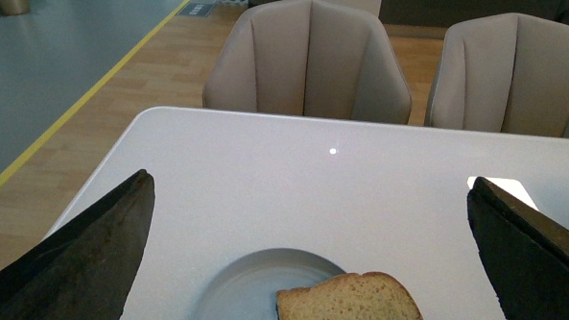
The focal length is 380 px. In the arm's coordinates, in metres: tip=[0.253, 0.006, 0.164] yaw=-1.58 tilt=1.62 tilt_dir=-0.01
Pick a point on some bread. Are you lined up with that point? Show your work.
Bread: pixel (351, 307)
Spot straight below the gripper: below the picture
Offset right in the picture ~ 0.081 m
Offset up in the picture ~ 0.176 m
Picture right, in the arm's axes = (cos(yaw), sin(yaw)) = (cos(-1.58), sin(-1.58)) = (-0.009, -1.000)
Picture up, in the arm's axes = (-sin(yaw), cos(yaw)) = (1.000, -0.009)
Move = offset right * picture right + offset up * picture up = 0.081 * (-0.009, -1.000) + 0.176 * (1.000, -0.009) = (0.175, -0.083) m
Target = tip + move = (0.253, 0.006) + (0.175, -0.083) = (0.428, -0.077) m
Length of the move = sqrt(0.175**2 + (-0.083)**2) = 0.194 m
Lined up (within 0.02 m)? 0.194 >= 0.02, so no
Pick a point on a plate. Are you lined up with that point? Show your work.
Plate: pixel (246, 291)
Spot straight below the gripper: below the picture
Offset right in the picture ~ -0.031 m
Offset up in the picture ~ 0.219 m
Picture right, in the arm's axes = (cos(yaw), sin(yaw)) = (cos(-1.58), sin(-1.58)) = (-0.009, -1.000)
Picture up, in the arm's axes = (-sin(yaw), cos(yaw)) = (1.000, -0.009)
Move = offset right * picture right + offset up * picture up = -0.031 * (-0.009, -1.000) + 0.219 * (1.000, -0.009) = (0.219, 0.029) m
Target = tip + move = (0.253, 0.006) + (0.219, 0.029) = (0.472, 0.035) m
Length of the move = sqrt(0.219**2 + 0.029**2) = 0.221 m
Lined up (within 0.02 m)? 0.221 >= 0.02, so no
